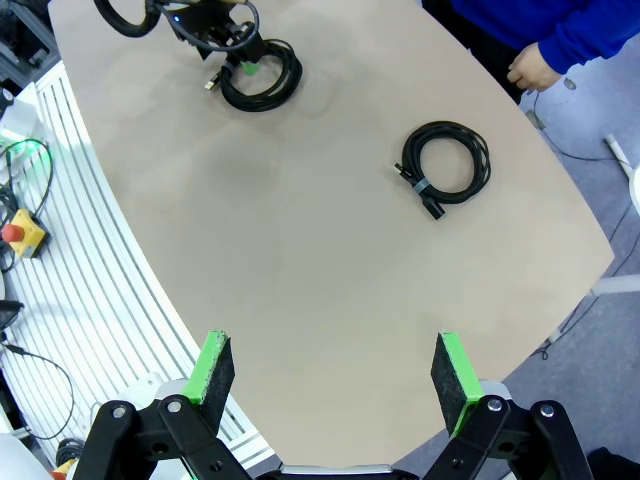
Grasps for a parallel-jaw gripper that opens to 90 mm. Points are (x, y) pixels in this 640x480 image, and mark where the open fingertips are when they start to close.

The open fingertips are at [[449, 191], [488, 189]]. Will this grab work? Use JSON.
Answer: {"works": false, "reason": "finger_hits_object"}

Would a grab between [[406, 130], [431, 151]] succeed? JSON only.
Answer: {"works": true}

